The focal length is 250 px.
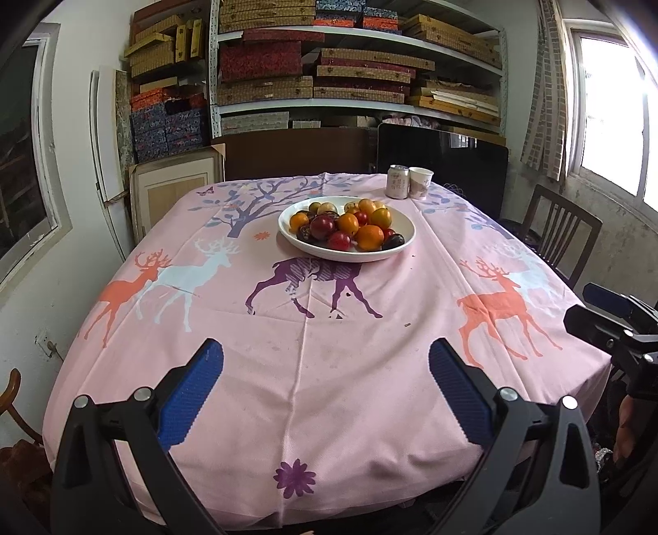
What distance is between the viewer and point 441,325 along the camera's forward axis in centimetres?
28.6

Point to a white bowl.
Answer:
(404,241)

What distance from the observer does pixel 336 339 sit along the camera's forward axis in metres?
0.279

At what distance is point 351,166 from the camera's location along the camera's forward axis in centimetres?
136.6

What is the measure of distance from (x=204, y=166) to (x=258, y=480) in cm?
144.7

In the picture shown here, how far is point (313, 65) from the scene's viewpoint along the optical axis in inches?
43.86

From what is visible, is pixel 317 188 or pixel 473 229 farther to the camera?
pixel 317 188

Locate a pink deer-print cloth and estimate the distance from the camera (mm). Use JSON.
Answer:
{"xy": [320, 371], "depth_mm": 243}

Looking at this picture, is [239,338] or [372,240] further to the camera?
[372,240]

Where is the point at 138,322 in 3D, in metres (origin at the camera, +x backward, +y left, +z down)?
(-0.269, 0.253, 0.069)

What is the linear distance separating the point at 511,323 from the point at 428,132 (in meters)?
1.321

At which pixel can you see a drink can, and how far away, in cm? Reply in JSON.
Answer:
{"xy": [396, 182], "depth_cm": 65.5}

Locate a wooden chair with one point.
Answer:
(563, 239)

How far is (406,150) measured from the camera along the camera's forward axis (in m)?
1.264

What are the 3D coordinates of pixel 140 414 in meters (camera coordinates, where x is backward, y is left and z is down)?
(-0.051, 0.056, 0.043)

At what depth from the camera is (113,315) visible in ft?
0.882

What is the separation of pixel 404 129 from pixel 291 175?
27.50 inches

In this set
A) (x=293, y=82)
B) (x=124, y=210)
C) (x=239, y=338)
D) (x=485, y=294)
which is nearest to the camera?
(x=239, y=338)

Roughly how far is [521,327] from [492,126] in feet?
5.831

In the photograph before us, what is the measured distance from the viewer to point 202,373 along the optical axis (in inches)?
3.44

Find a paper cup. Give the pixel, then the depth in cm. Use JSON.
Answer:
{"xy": [420, 183], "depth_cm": 65.0}

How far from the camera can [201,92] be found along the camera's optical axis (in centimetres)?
119.8
